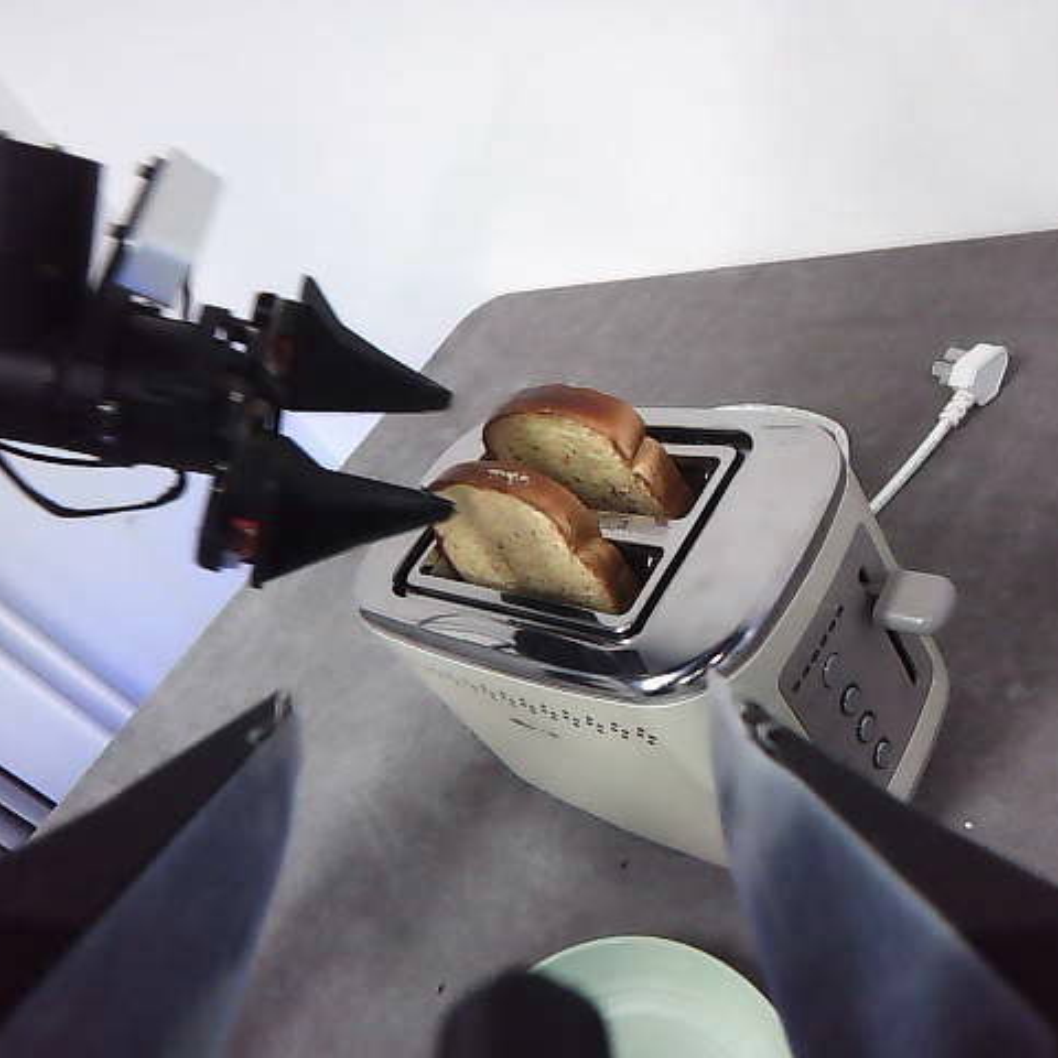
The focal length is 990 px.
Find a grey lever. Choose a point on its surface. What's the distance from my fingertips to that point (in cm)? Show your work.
Where the fingertips would meet: pixel (508, 717), depth ≈ 13.4 cm
Grey lever: pixel (915, 605), depth ≈ 40.4 cm
Forward = object depth − fingertip depth = 40.4 − 13.4 = 27.0 cm
Right of the fingertips ≈ 16.5 cm
Down from the fingertips ≈ 0.6 cm
Straight-line distance = √(forward² + right² + down²) = √(27.0² + 16.5² + 0.6²) = 31.6 cm
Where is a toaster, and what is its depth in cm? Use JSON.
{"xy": [779, 589], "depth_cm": 37.8}
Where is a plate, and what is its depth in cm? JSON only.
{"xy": [664, 997], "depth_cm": 47.3}
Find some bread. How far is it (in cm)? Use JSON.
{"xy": [519, 534], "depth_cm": 44.3}
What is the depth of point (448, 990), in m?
0.550
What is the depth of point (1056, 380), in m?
0.616
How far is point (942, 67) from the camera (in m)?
0.680
